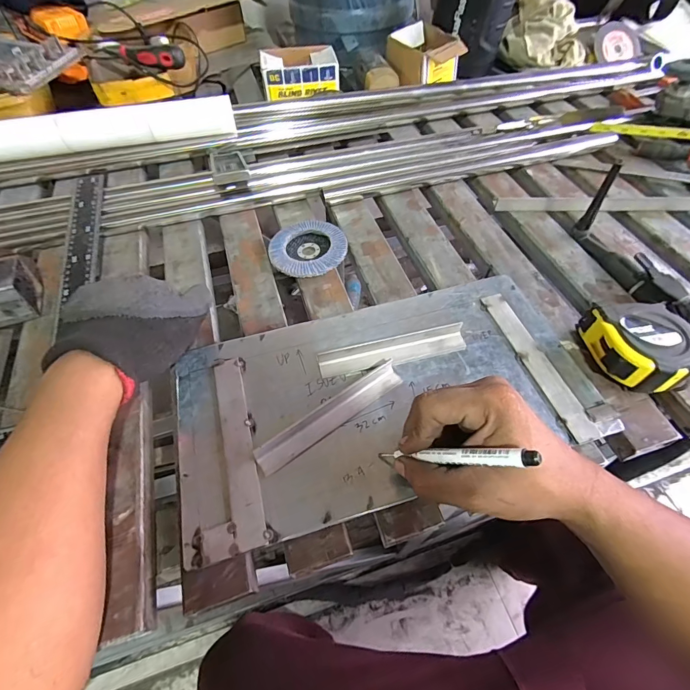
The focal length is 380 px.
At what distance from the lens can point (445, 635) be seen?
0.932 meters

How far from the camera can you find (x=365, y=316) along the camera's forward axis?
0.416 m

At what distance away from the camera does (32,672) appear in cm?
21.0

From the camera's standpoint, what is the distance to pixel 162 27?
2.365 ft

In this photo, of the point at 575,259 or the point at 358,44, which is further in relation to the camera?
the point at 358,44

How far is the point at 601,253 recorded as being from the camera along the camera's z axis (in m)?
0.460

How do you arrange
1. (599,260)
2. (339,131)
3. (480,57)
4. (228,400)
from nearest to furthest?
(228,400) → (599,260) → (339,131) → (480,57)

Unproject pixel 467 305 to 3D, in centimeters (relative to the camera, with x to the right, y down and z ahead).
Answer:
(13.6, -4.4, 42.1)

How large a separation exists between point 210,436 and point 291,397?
0.258 ft

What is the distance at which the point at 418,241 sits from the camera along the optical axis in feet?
1.618

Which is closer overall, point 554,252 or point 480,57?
point 554,252

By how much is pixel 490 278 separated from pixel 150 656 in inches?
45.49

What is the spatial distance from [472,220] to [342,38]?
1.777ft

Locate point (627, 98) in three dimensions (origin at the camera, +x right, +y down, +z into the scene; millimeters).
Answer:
(510, -445, 686)

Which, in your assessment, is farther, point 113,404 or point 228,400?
point 228,400

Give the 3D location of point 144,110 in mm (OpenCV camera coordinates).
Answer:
(-285, -334, 542)

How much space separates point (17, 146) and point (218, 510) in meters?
0.588

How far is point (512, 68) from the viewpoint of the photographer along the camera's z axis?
0.769 meters

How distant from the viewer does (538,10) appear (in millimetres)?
758

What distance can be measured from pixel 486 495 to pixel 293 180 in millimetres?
490

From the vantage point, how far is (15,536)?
0.753ft

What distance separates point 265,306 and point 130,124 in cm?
37.0

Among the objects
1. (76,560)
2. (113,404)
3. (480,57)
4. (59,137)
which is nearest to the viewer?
(76,560)
